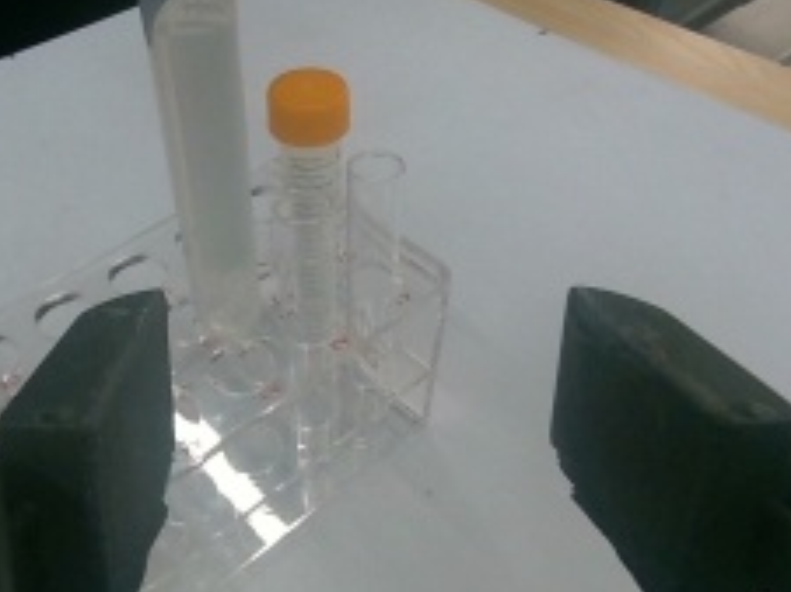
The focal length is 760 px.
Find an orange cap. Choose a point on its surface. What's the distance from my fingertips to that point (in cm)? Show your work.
Where the fingertips would meet: at (371, 397), depth ≈ 11.2 cm
Orange cap: at (309, 99), depth ≈ 18.7 cm
Forward = object depth − fingertip depth = 18.7 − 11.2 = 7.5 cm
Right of the fingertips ≈ -0.9 cm
Down from the fingertips ≈ -6.9 cm
Straight-line distance = √(forward² + right² + down²) = √(7.5² + (-0.9)² + (-6.9)²) = 10.2 cm
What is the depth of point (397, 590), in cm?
23.0
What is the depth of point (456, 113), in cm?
39.8
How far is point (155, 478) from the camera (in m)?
0.09
